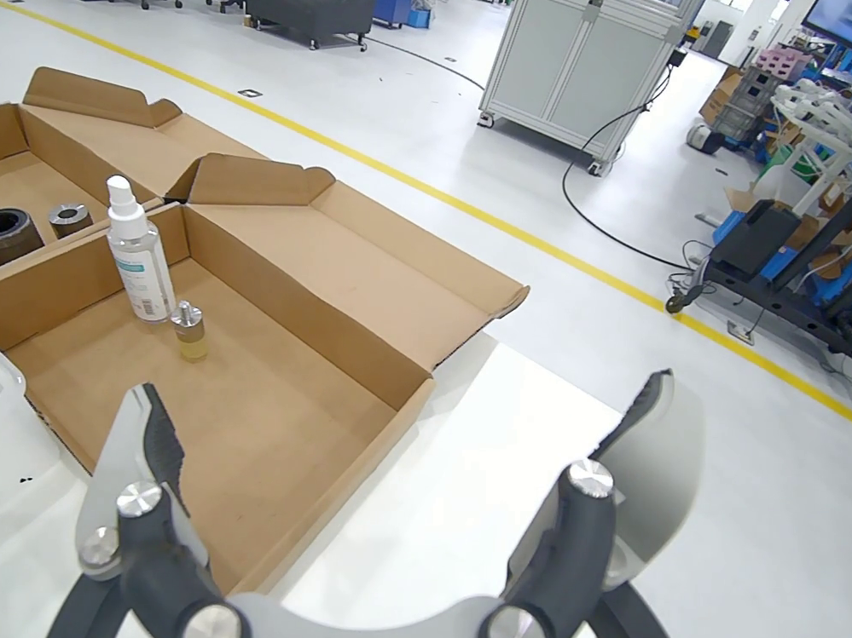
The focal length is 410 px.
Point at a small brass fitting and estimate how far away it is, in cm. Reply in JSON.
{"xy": [191, 336], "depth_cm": 36.6}
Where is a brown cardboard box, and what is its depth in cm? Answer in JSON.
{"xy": [329, 401], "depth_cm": 38.7}
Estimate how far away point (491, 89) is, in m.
2.695
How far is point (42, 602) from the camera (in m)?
0.253
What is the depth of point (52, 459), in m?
0.301
